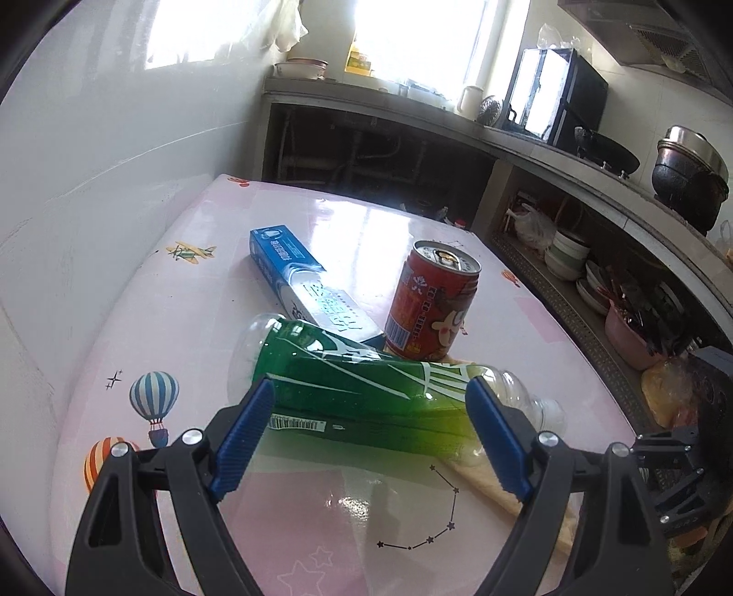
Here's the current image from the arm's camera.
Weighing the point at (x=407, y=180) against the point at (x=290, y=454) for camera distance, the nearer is the point at (x=290, y=454).
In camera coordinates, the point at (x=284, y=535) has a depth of 12cm.
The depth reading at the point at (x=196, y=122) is 37cm.
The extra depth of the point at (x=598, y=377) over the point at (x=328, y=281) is 4cm.
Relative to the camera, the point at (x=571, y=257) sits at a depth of 78cm.
